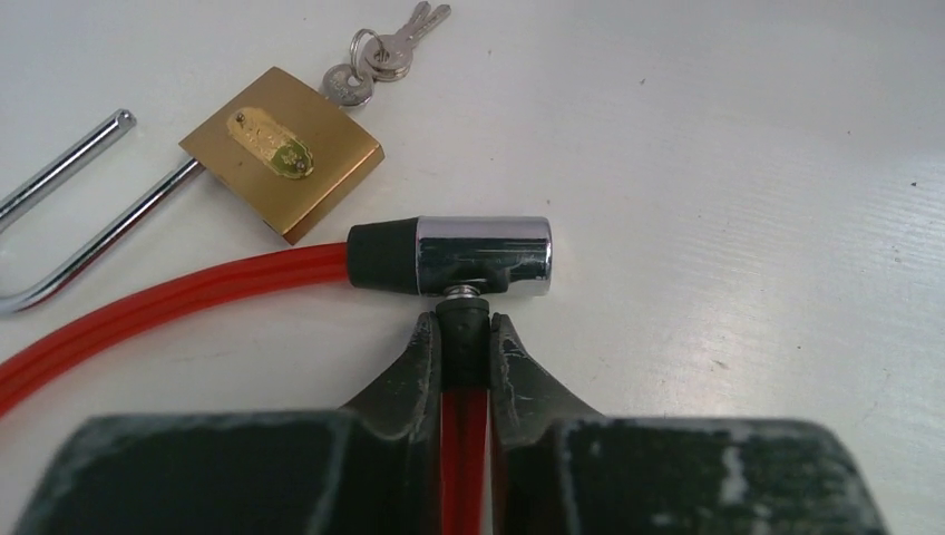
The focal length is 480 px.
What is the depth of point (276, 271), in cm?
15.1
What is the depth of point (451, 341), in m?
0.118
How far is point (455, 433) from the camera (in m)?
0.078
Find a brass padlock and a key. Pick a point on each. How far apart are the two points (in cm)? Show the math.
Brass padlock: at (283, 147), depth ≈ 16.0 cm
Key: at (385, 58), depth ≈ 18.9 cm
Difference in the image plane ≈ 5.1 cm
Depth difference = 18.9 - 16.0 = 2.9 cm
Straight-line distance = √(difference in the image plane² + depth difference²) = √(5.1² + 2.9²) = 5.9 cm
